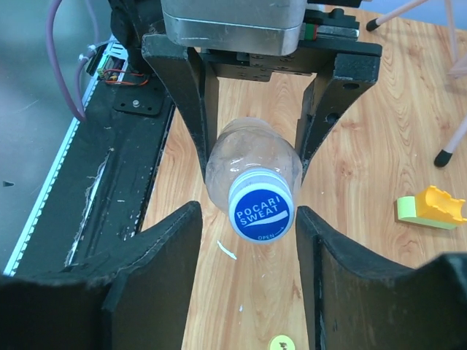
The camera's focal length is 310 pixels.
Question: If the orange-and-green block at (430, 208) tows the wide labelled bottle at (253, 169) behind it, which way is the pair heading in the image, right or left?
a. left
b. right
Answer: b.

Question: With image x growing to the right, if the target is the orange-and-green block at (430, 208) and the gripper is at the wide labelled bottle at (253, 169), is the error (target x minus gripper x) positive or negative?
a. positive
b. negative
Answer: a.

